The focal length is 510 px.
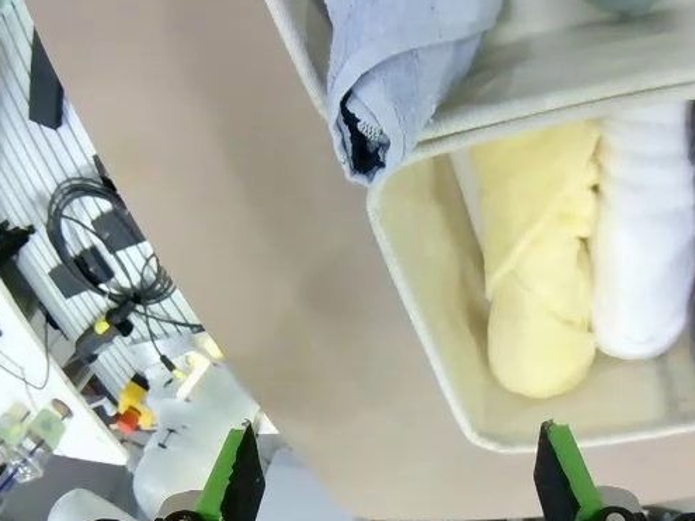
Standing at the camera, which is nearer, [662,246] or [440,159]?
[662,246]

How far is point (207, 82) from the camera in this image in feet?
1.26

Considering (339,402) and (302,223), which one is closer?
(302,223)

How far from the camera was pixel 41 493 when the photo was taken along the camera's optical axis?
6.517 ft

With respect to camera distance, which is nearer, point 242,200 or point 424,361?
point 242,200

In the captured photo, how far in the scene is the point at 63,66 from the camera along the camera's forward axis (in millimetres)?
409

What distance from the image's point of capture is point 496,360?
352 millimetres

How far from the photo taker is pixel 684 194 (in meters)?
0.25

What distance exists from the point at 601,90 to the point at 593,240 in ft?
0.45

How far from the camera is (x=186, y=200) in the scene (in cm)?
45.7

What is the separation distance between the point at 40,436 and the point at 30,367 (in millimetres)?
146

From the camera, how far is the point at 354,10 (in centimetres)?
17.5

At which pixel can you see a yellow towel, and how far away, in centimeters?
(539, 267), 30.2 centimeters

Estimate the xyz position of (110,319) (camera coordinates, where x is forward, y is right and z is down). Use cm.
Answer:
(76.3, -38.6, 8.9)

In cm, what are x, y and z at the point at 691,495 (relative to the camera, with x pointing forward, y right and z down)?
(49.8, 44.0, 29.7)

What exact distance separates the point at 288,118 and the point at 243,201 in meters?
0.09

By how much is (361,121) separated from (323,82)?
0.06m

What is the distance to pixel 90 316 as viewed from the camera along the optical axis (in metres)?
0.84
